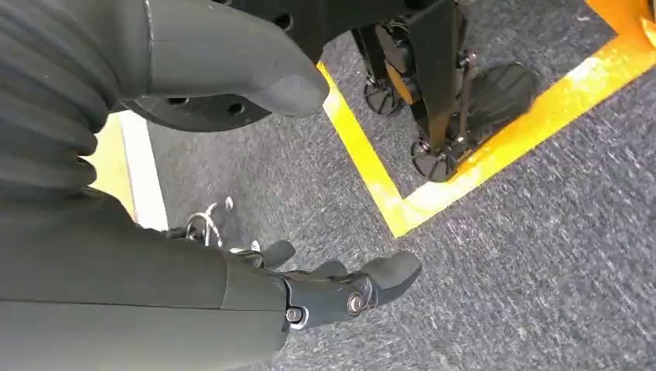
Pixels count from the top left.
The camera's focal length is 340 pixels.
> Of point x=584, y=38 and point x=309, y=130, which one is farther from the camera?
point x=309, y=130
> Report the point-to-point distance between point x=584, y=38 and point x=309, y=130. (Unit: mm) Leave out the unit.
604
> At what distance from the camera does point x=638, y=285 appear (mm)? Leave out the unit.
449
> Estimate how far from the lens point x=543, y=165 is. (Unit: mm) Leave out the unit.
526
